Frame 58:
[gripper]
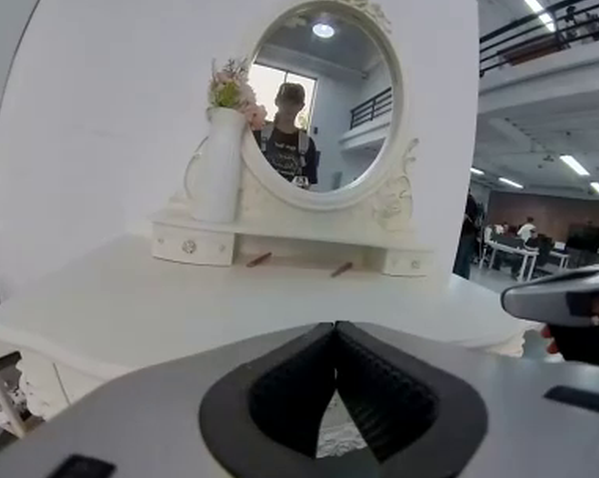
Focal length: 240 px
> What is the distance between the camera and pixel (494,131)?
I'd estimate 2747 millimetres.
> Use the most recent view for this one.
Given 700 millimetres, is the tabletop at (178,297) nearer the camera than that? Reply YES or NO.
YES
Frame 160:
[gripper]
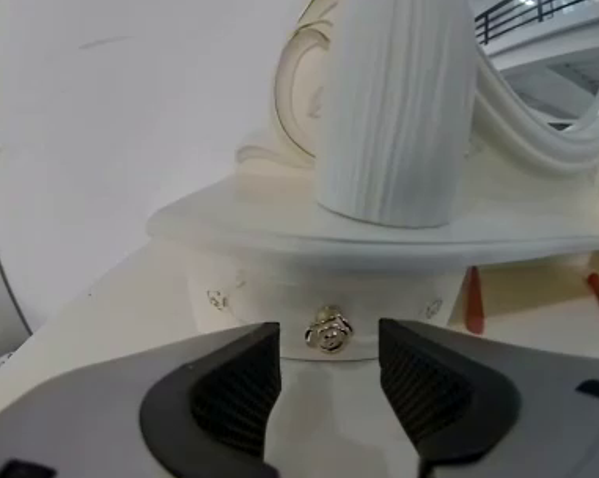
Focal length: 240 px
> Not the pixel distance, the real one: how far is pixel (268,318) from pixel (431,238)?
My estimate is 95 millimetres.
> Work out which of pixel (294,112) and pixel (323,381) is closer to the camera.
Going with pixel (323,381).
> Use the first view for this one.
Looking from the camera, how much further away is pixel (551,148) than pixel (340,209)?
Looks like 2007 millimetres.
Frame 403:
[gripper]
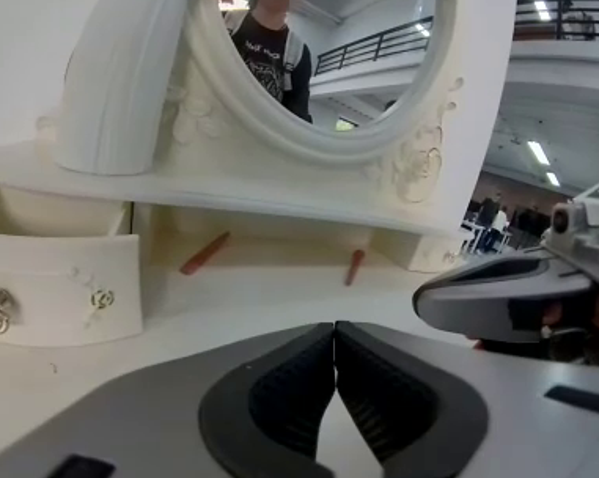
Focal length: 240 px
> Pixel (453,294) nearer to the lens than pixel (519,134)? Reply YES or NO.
YES
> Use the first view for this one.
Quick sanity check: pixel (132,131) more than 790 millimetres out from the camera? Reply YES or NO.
NO
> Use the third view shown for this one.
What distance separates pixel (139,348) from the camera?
Depth: 146 millimetres.
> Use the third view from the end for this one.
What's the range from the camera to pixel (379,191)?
661 millimetres, roughly.
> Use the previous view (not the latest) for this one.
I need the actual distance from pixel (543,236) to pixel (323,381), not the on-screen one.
Close to 167 millimetres.
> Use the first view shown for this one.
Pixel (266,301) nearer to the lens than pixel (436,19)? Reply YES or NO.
YES
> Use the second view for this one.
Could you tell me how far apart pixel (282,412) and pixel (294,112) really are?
About 216 millimetres apart.
